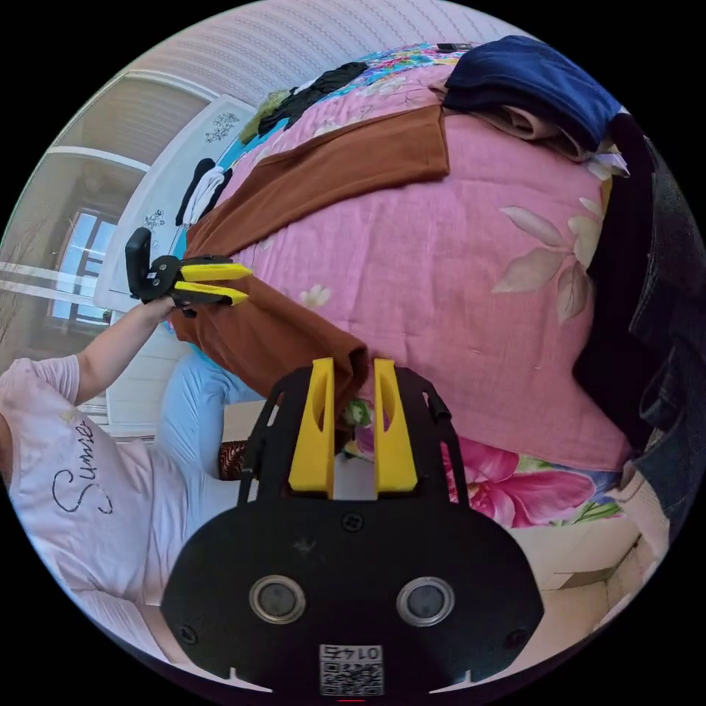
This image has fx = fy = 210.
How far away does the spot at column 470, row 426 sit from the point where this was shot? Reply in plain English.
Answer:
The depth is 13.1 cm.
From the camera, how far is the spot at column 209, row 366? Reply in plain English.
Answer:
The spot at column 209, row 366 sits about 53.0 cm away.
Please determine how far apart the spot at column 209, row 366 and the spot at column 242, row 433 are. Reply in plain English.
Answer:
About 22.5 cm.
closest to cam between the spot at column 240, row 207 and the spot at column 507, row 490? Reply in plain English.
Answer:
That's the spot at column 507, row 490.
